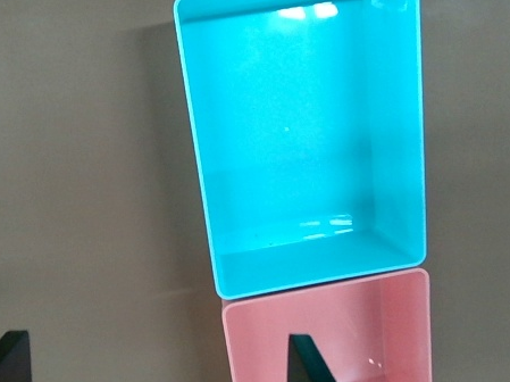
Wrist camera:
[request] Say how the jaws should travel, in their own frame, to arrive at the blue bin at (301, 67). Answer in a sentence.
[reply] Go 14.6 centimetres right, 15.7 centimetres up and 38.6 centimetres forward.
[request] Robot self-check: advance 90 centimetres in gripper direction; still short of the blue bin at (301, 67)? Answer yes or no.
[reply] no
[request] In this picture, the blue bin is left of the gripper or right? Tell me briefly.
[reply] Confirmed: right.
